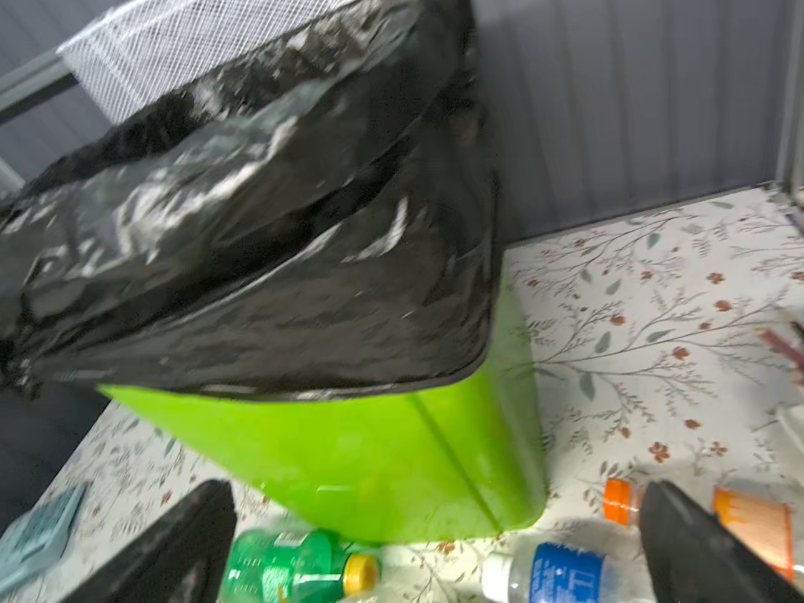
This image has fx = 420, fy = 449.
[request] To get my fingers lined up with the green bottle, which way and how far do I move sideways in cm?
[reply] Left by 12.4 cm
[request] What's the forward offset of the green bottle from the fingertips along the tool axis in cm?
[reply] 15.0 cm
